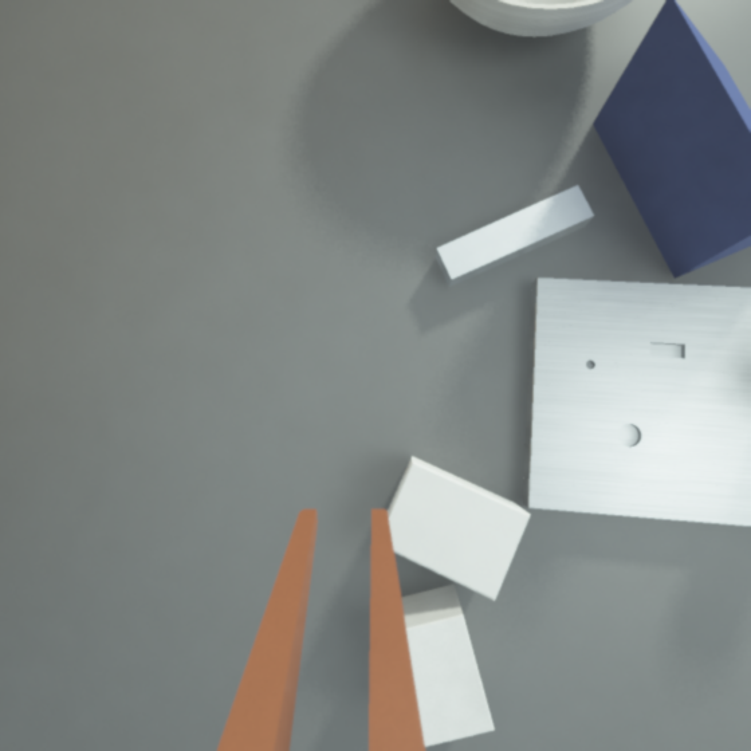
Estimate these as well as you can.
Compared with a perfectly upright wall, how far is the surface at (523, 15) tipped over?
8°

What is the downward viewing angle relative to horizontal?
82°

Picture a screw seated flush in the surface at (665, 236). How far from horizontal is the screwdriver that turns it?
0°

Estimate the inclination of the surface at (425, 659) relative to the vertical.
90°

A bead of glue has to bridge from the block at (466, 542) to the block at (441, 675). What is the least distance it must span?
1cm

